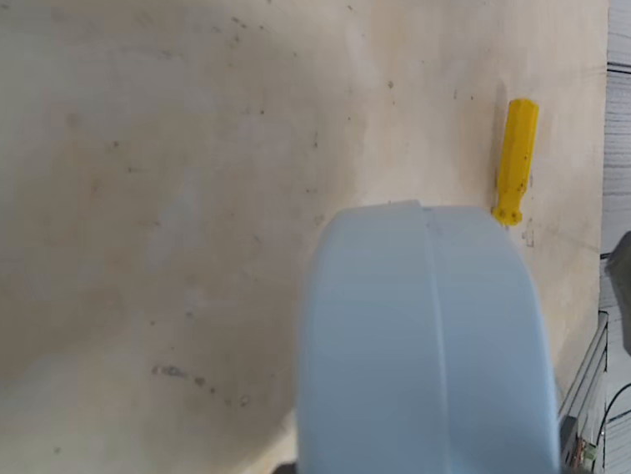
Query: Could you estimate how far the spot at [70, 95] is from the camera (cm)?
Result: 11.2 centimeters or so.
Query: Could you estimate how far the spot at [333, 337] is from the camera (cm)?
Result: 8.6 centimeters or so.
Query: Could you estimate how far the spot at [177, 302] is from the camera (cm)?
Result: 14.0 centimeters or so.
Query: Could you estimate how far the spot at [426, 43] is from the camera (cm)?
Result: 22.3 centimeters or so.
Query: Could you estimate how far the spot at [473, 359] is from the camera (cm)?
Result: 8.2 centimeters or so.
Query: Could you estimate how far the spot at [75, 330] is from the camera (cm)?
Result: 12.1 centimeters or so.
